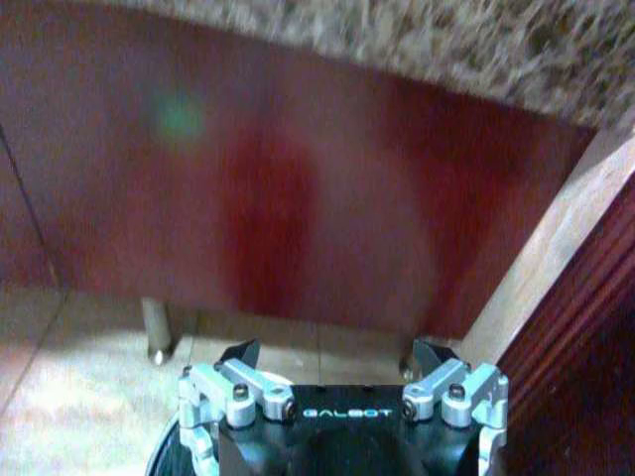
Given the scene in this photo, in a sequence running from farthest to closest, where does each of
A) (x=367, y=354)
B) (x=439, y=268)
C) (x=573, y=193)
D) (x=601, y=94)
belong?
1. (x=367, y=354)
2. (x=439, y=268)
3. (x=573, y=193)
4. (x=601, y=94)

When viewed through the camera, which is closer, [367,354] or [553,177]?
[553,177]

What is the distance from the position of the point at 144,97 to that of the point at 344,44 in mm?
240

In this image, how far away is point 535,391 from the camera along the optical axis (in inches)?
19.89

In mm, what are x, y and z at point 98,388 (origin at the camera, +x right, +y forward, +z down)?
(-462, 671, 227)

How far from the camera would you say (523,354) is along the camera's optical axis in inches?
20.05

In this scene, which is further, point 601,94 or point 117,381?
point 117,381

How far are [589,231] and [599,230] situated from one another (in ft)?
0.037

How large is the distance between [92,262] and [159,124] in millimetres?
235

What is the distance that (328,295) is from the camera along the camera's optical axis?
0.573 meters

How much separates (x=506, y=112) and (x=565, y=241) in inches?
6.65

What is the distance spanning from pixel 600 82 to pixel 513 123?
88 mm

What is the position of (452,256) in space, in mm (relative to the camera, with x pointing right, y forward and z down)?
(223, 539, 16)

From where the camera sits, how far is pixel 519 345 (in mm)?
516

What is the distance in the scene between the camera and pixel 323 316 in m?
0.600

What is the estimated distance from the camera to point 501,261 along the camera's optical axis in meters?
0.548

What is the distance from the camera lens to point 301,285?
0.556 m

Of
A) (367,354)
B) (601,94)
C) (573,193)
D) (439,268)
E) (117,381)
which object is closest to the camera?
(601,94)

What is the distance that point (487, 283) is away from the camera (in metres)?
0.573

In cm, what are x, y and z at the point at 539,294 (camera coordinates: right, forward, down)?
(33.3, 48.7, 5.7)

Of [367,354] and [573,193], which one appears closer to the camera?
[573,193]

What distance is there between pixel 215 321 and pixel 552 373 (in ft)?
2.276

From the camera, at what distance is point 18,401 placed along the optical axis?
2.059ft
